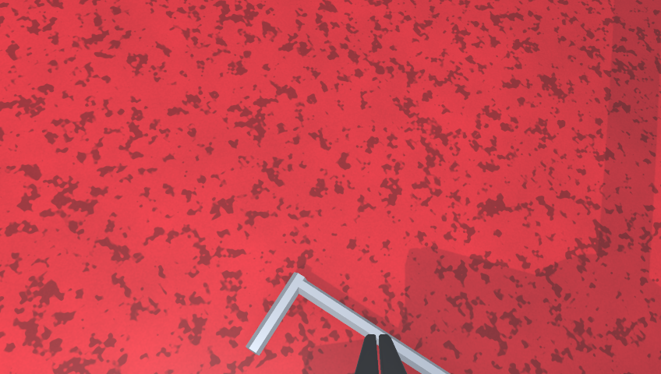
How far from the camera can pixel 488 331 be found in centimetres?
19.2

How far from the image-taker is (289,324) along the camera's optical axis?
0.599ft

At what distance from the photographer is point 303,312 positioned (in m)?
0.185

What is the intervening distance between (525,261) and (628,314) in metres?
0.041

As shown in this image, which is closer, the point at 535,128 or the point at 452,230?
the point at 452,230

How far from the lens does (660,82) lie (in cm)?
24.3

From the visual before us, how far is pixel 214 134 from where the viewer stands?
0.202m

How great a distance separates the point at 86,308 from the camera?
0.175 metres

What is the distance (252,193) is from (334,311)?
0.050 m

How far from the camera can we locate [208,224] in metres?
0.190

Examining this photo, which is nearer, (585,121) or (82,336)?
(82,336)

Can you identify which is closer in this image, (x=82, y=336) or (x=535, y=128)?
(x=82, y=336)

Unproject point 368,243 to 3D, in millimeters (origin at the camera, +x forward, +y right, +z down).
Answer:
(197, 13, 20)

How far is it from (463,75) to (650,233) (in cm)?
9.5

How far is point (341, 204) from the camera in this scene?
0.200 metres

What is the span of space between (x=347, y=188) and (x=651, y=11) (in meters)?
0.171

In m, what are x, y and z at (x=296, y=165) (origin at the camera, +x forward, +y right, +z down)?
(0.203, -0.012, -0.008)
